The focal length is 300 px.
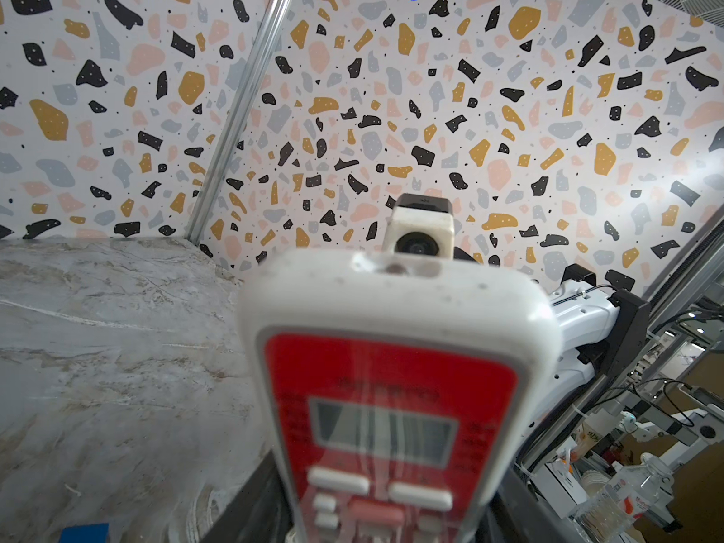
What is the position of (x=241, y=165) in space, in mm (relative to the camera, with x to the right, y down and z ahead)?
(-316, -258, 834)

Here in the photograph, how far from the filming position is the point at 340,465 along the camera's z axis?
2.64 inches

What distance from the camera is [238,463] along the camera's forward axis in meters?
0.40

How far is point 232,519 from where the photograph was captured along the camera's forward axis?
6.4cm

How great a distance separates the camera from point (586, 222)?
0.65m

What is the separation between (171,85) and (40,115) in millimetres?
216

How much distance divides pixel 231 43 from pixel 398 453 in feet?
2.81

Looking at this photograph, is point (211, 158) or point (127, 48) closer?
point (127, 48)

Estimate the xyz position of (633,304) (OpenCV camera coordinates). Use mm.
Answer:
(297, 34, 317)

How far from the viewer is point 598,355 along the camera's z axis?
36.1 centimetres

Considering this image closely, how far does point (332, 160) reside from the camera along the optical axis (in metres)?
0.77

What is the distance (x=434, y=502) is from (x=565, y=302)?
345mm

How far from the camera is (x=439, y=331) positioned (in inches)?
1.80

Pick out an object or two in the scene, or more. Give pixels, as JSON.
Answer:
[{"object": "blue cube", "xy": [84, 534]}]

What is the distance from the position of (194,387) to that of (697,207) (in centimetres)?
97.1

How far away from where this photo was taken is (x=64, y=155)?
55.3 cm

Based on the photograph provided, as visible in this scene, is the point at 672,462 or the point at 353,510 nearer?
the point at 353,510

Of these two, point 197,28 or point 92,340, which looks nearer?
point 92,340
